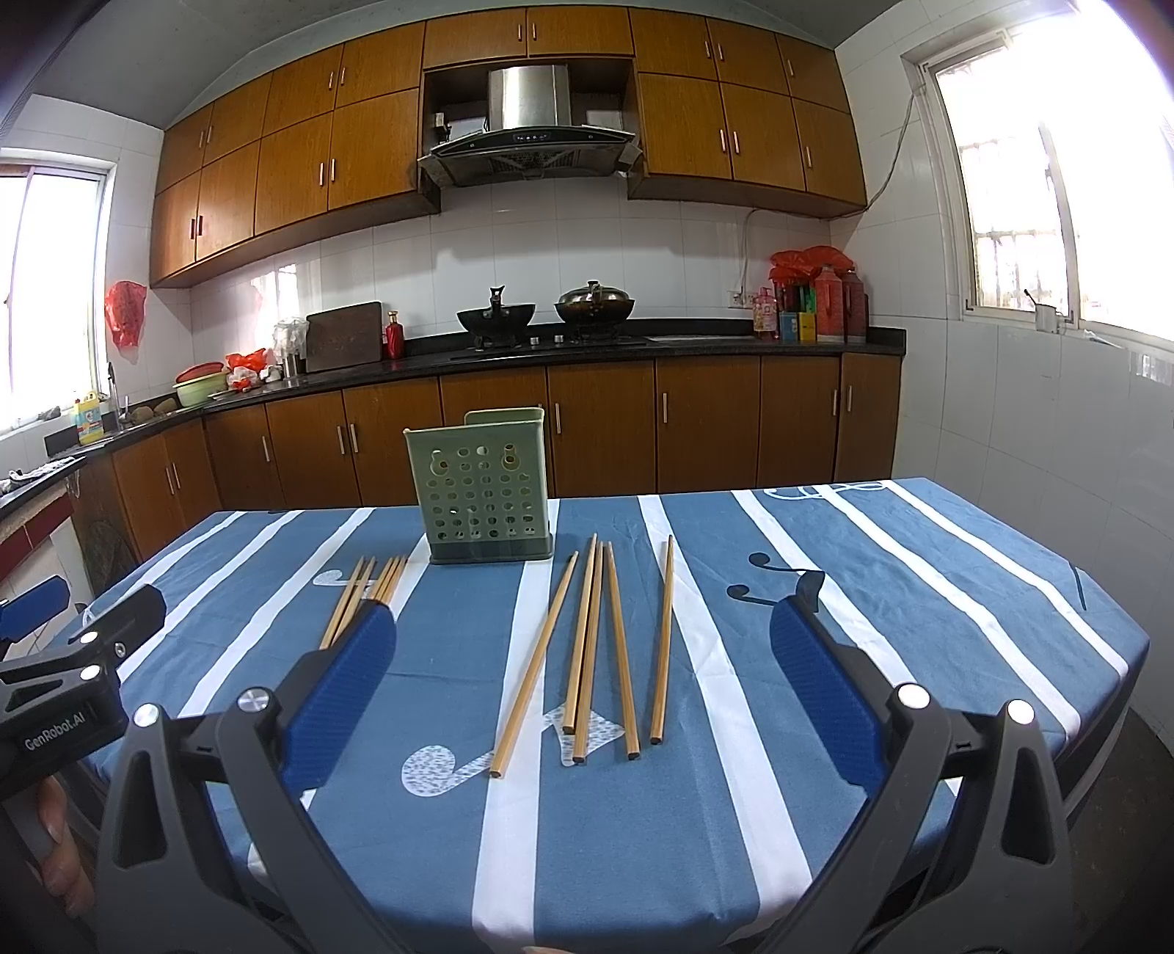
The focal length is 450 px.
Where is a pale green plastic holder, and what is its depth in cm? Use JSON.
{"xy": [478, 475], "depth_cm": 41.6}
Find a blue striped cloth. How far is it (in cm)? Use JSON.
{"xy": [679, 849], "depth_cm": 15.9}
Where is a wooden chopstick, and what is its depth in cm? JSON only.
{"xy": [503, 750], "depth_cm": 22.4}
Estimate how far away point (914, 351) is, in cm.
150.3
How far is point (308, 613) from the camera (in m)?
0.35
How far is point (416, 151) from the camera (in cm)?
135.3
